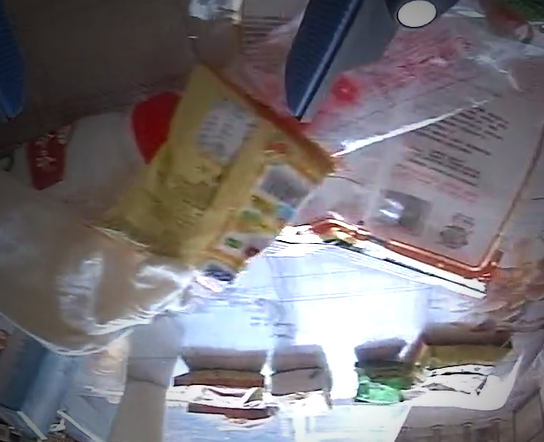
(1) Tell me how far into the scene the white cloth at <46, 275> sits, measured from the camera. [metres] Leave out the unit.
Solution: 0.233
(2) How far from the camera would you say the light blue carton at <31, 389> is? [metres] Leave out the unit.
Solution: 0.282
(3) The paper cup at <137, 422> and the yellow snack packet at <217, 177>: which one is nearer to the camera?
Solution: yellow snack packet
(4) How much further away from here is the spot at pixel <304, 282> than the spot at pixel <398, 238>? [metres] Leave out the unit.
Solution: 0.086
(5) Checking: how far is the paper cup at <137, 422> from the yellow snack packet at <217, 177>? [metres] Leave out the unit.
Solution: 0.402
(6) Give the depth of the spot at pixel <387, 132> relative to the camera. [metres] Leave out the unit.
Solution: 0.247
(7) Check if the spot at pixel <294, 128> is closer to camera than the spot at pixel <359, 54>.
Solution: no
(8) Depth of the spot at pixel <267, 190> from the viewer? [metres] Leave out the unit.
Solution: 0.237
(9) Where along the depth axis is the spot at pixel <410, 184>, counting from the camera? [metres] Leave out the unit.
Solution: 0.271
